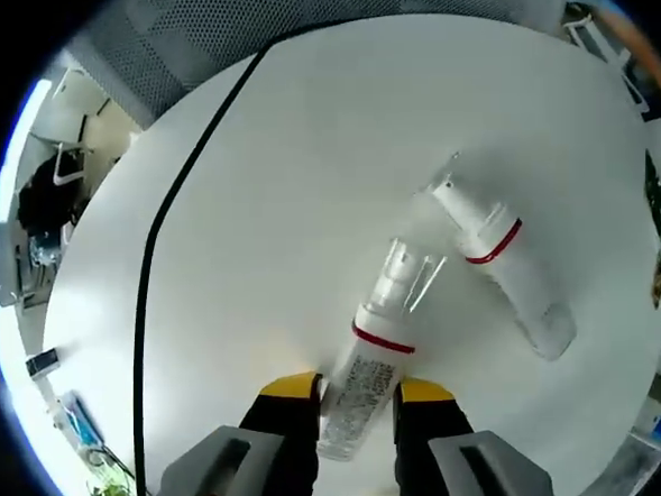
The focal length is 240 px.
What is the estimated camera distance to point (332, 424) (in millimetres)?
85

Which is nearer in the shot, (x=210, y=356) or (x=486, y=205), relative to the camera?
(x=486, y=205)

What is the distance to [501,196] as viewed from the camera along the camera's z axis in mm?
101

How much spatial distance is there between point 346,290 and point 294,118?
9.4 cm

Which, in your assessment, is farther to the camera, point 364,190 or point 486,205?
point 364,190

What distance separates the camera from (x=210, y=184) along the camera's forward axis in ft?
0.396

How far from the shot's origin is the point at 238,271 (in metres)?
0.120

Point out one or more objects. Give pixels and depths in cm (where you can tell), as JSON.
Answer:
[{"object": "white bottle", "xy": [376, 363], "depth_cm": 8.4}, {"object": "white table", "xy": [262, 177], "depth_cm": 11.7}, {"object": "black cable", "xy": [147, 267]}]

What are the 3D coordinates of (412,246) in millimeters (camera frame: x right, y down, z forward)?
(38, -1, 107)

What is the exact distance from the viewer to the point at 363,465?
0.117m

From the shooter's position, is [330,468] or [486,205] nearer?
[486,205]

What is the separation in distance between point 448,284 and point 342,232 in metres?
0.058

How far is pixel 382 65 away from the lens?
0.107m

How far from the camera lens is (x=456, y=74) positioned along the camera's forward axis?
101 millimetres

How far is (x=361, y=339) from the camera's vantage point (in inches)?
3.36

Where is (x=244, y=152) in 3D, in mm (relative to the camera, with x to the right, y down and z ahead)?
(-48, -53, 118)

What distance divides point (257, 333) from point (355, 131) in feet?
0.386

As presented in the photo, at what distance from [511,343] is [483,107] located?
0.469ft
